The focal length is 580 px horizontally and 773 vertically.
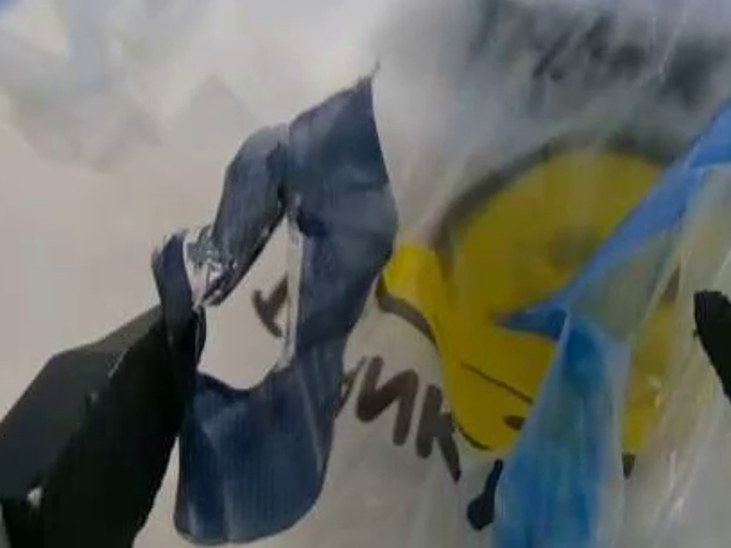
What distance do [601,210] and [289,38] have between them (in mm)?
154

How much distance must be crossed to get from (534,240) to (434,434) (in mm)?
89

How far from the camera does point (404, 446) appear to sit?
0.28 metres

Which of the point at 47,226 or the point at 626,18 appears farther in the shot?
the point at 47,226

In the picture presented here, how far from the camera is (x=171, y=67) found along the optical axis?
31.1cm

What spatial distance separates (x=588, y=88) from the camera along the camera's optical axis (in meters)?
0.21

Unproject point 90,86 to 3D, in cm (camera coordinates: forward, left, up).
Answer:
(33.6, 15.6, 7.9)

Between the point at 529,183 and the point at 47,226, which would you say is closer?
the point at 529,183

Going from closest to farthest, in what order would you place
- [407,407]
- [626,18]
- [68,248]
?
[626,18]
[407,407]
[68,248]

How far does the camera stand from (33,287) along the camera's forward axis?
418mm

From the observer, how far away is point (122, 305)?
0.39 m

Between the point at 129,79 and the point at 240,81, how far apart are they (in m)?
0.07

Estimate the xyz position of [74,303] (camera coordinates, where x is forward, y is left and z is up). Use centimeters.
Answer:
(40.5, 20.0, -1.6)

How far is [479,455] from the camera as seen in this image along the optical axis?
27.2cm

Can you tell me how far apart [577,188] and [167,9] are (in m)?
0.21

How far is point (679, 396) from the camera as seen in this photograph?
246mm

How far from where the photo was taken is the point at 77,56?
332 millimetres

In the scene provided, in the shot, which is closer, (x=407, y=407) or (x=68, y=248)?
(x=407, y=407)

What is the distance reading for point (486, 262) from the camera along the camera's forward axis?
0.779 ft

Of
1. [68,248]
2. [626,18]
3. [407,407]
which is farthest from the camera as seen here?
[68,248]

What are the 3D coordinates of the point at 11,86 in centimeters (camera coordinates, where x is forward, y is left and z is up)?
(35.9, 21.3, 8.4)

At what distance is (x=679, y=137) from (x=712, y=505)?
14.0 cm

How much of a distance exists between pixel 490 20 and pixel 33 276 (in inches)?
13.71
